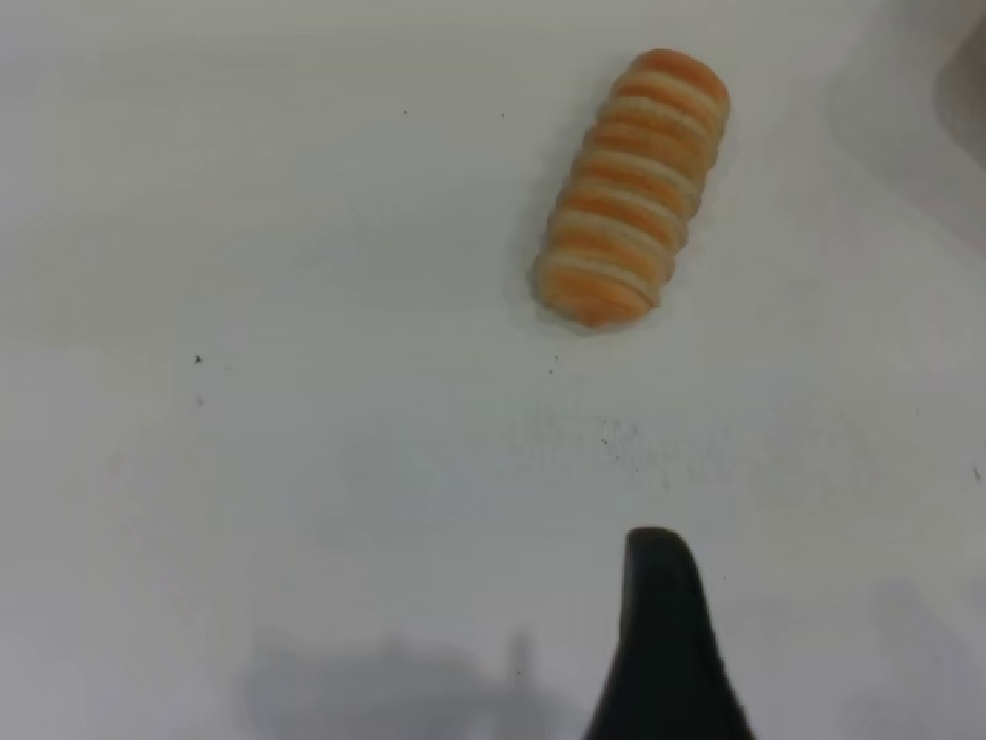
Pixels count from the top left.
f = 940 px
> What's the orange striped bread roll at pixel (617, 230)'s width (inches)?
2.5
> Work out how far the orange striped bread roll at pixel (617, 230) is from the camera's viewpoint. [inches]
17.4
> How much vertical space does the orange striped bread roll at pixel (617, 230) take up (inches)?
1.6
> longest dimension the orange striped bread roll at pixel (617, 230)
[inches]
5.8
